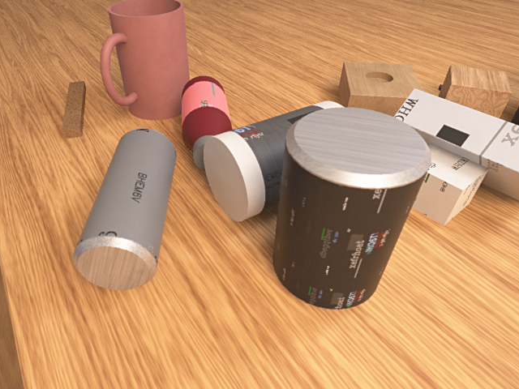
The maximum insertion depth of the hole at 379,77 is 0.7 cm.
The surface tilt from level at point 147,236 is 54 degrees.
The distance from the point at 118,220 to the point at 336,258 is 13.3 cm.
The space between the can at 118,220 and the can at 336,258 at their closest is 7.8 cm.
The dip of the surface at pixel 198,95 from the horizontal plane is 15 degrees.
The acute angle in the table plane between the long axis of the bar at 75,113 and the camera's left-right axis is 72 degrees.
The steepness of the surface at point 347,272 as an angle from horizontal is 90 degrees.
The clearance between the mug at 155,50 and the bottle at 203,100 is 0.7 cm.
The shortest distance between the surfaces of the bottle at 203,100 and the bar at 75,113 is 11.4 cm.
